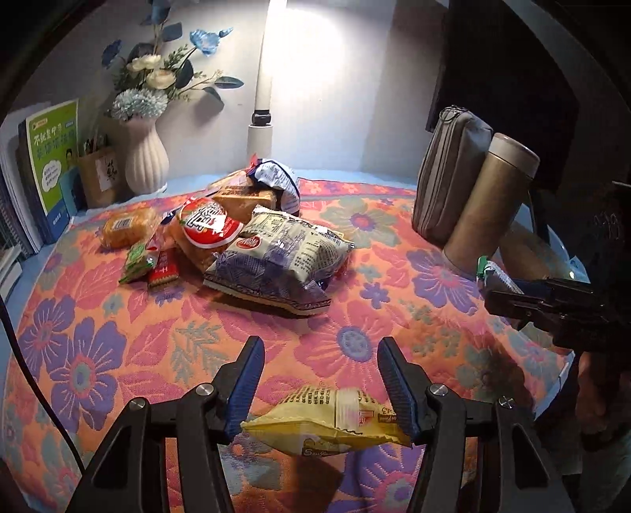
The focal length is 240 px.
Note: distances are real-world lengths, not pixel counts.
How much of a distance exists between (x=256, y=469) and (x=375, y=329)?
157 millimetres

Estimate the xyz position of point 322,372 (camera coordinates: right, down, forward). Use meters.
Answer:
(0.004, 0.073, 0.181)

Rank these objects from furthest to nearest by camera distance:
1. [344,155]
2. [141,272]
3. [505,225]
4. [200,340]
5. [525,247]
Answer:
[344,155] > [525,247] > [505,225] > [141,272] > [200,340]

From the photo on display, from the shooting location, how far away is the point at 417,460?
13.0 centimetres

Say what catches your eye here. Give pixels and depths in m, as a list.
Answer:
- grey pouch (446, 170): 0.262 m
- lamp post (262, 126): 0.374 m
- yellow snack packet (329, 424): 0.081 m

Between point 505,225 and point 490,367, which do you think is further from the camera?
point 505,225

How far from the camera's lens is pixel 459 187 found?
267mm

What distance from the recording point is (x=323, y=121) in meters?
0.460

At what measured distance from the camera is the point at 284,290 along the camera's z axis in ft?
0.648

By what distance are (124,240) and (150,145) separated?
0.689 feet

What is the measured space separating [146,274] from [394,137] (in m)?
0.604

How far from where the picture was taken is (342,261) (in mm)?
243

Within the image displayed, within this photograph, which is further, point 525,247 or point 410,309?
point 525,247

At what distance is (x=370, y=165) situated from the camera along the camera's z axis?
56.7 cm

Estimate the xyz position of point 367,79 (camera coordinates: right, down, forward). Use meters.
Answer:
(0.112, -0.446, 0.400)

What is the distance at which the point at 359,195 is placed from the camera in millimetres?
415

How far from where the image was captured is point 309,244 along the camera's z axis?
0.209m

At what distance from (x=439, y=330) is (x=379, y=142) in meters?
0.498
